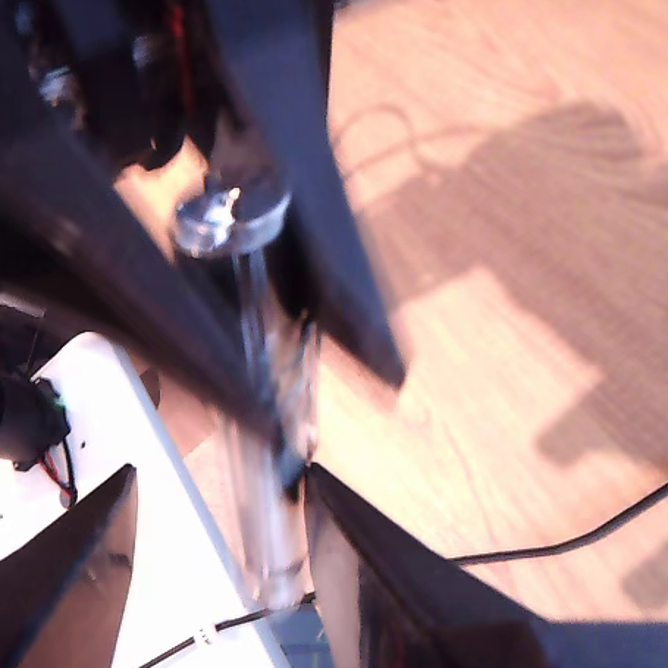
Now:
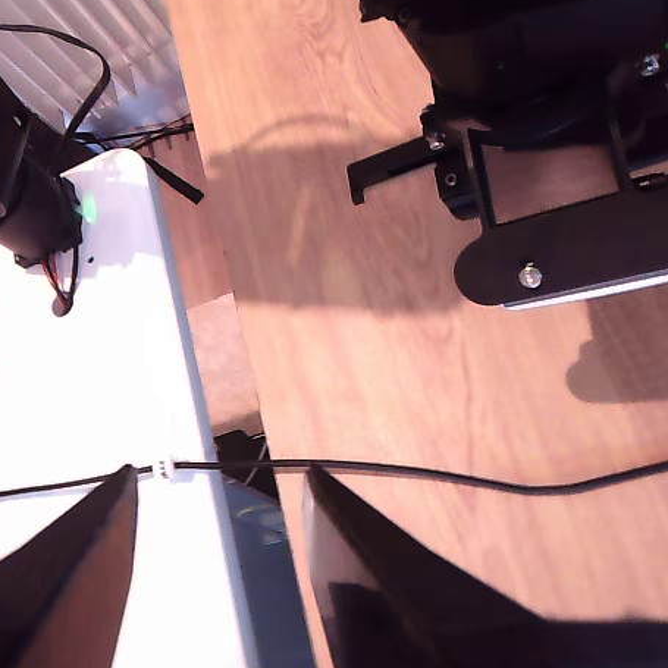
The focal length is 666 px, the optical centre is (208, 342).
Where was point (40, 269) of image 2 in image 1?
[39, 468]
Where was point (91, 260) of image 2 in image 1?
[83, 445]
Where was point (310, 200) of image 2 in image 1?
hidden
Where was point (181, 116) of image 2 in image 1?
hidden
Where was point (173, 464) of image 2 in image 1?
[215, 627]
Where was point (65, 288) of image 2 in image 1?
[65, 479]
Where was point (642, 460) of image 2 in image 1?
[652, 485]
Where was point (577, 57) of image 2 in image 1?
moved
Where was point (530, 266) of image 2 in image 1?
moved
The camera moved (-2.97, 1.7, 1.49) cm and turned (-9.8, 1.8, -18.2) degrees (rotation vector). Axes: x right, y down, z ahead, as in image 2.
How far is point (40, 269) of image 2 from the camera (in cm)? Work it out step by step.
Same point in image 1: (39, 468)
Lens distortion: small
With the camera's turn undone = (39, 468) rotated by (9.8, -1.8, 18.2) degrees = (6, 293)
Disparity in x = 6 − 40 = -34 px
Pixels from centre = 6 − 208 = -202 px
Depth = (focal length × move right − pixels from centre × move ahead) ÷ disparity = (666 × (-2.97) − (-202) × 1.49) ÷ (-34) = (-1978.02 − (-300.98)) ÷ (-34) = -1677.04 ÷ (-34) = 49.3 cm
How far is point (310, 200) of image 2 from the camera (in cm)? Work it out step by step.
Same point in image 1: hidden, so can't triangulate
Estimated depth ≈ 42.8 cm
